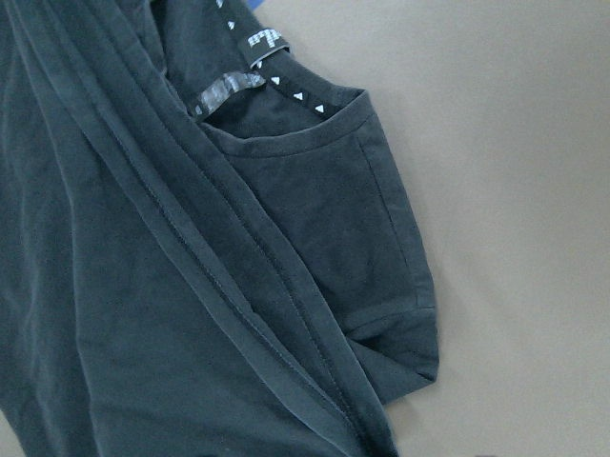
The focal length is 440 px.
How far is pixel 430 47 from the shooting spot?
285mm

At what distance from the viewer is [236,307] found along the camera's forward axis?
31.2 centimetres

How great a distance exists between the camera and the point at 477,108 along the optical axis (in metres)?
0.28

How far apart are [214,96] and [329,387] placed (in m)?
0.22

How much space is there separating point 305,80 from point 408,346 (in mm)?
192

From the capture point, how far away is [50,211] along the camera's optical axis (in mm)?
362

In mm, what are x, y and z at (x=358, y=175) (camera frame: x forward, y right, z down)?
(295, 35, -34)

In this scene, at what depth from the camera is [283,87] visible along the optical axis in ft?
1.01

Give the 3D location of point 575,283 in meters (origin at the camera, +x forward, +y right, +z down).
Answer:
(0.265, 0.162, 0.034)

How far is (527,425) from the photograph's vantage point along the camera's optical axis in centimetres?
27.2

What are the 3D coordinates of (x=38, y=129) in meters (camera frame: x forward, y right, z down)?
(0.370, -0.225, -0.083)

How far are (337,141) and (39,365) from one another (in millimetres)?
302

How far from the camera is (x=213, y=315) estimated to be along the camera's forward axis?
1.047 ft

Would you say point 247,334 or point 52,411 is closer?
point 247,334

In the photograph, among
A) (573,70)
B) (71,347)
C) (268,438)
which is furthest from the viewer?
(71,347)

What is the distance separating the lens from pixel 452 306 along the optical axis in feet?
0.93

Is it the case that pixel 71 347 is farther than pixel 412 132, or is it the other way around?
pixel 71 347

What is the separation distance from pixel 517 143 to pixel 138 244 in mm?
278

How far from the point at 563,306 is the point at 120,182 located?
320 millimetres

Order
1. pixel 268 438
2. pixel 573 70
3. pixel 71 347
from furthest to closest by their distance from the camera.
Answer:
pixel 71 347
pixel 268 438
pixel 573 70

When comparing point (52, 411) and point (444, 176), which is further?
point (52, 411)

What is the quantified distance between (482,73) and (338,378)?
0.22 metres

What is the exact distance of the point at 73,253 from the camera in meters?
0.35
